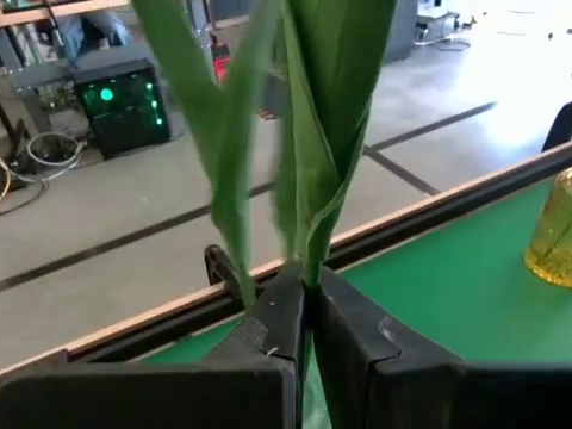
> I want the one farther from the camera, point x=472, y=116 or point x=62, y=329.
point x=472, y=116
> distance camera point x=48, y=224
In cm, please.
190.1
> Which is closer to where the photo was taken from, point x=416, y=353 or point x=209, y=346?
point x=416, y=353
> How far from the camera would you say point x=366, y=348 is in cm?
6.2
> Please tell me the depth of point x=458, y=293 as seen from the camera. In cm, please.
37.2
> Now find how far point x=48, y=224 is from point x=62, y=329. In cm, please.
73.7
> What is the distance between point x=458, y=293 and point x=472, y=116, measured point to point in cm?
249.4
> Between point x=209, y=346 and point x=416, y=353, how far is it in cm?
30.5
